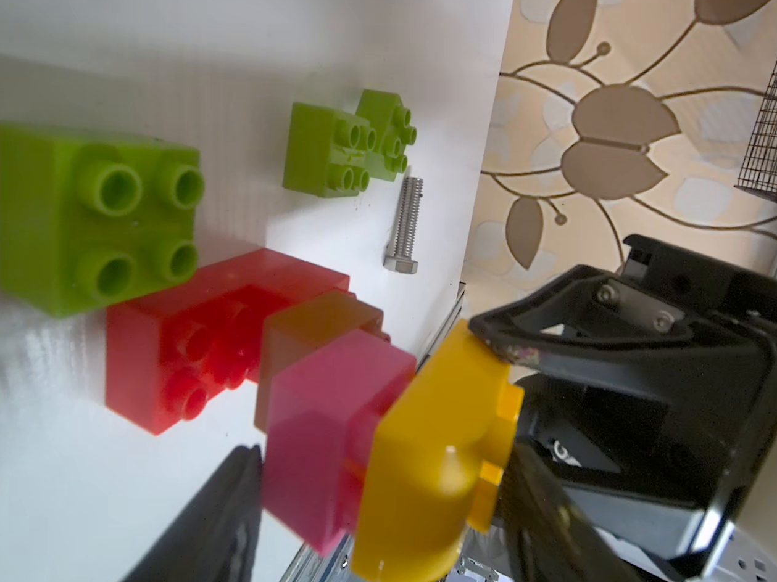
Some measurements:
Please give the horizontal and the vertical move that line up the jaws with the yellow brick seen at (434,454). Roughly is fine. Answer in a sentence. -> The offset is 1 cm right and 2 cm up.
